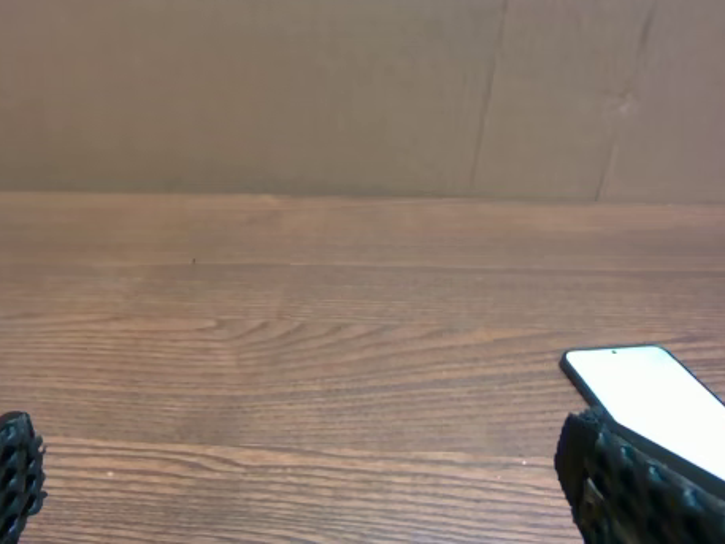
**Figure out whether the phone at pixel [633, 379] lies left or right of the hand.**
I'm going with right.

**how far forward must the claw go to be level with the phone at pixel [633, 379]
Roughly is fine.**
About 19 cm.

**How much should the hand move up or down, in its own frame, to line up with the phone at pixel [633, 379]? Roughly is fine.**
Move 14 cm down.

